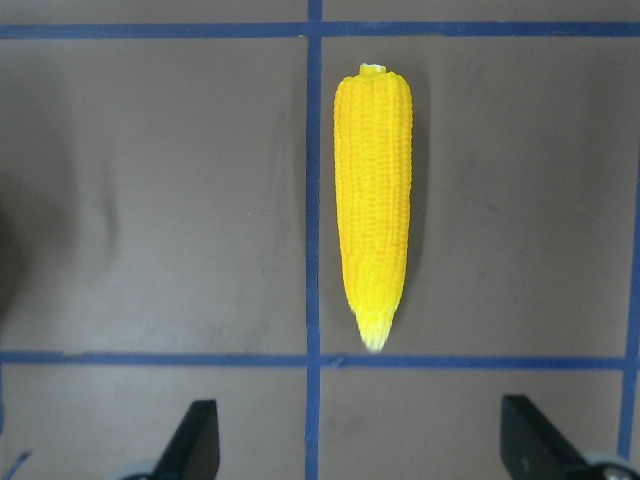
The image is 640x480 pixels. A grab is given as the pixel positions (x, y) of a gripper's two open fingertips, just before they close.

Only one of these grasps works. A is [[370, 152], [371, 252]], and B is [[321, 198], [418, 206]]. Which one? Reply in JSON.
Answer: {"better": "B", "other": "too_narrow"}

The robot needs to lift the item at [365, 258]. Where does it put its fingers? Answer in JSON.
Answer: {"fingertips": [[320, 213], [421, 210]]}

